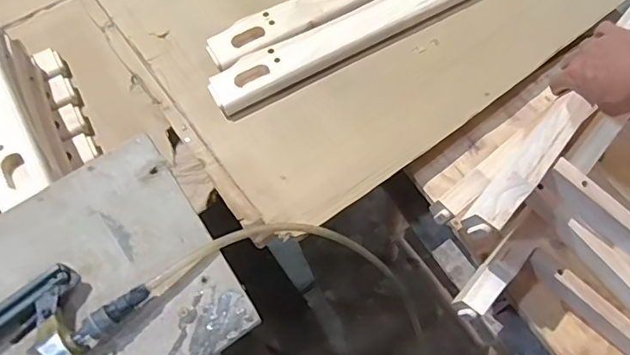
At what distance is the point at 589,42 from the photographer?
1.821ft

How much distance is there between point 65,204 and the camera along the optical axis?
1.918ft

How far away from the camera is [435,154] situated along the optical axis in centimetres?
73.4

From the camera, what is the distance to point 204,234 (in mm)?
547

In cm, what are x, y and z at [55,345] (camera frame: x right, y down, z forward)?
(-24.3, 15.7, 48.9)

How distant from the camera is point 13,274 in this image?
21.82 inches

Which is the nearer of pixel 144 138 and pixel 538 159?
pixel 538 159

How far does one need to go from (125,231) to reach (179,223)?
0.199 ft

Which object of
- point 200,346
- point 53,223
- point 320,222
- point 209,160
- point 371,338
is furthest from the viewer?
point 371,338

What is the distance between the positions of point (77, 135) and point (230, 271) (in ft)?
1.62

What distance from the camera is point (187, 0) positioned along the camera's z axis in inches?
34.93

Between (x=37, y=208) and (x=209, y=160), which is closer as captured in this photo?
(x=37, y=208)

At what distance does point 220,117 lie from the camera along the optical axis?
767mm

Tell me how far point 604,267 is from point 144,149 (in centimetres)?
57.0

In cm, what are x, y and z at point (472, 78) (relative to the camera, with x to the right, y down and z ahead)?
(25.3, -15.8, 75.0)

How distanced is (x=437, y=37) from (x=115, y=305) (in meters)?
0.62

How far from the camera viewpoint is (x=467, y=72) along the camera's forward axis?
2.497 ft

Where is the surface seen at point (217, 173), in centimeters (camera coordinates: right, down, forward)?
(-14.2, -0.6, 73.0)

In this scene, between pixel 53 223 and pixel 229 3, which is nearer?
pixel 53 223

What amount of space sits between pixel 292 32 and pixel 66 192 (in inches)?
16.29

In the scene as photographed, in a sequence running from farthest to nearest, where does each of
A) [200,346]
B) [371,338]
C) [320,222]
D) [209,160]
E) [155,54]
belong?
[371,338]
[155,54]
[209,160]
[320,222]
[200,346]

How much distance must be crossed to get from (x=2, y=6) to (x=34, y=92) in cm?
42.6

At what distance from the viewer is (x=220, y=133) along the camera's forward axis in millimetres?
755
